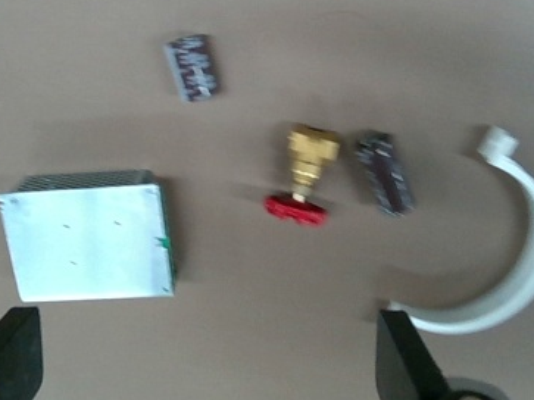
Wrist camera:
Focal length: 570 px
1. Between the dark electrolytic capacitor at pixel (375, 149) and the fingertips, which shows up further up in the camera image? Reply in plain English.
The dark electrolytic capacitor at pixel (375, 149) is further up in the camera image.
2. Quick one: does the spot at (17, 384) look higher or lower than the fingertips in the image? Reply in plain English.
In the image, the spot at (17, 384) appears lower than the fingertips.
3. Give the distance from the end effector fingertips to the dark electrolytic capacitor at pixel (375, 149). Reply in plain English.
The dark electrolytic capacitor at pixel (375, 149) is located 0.304 m from the end effector's fingertips.
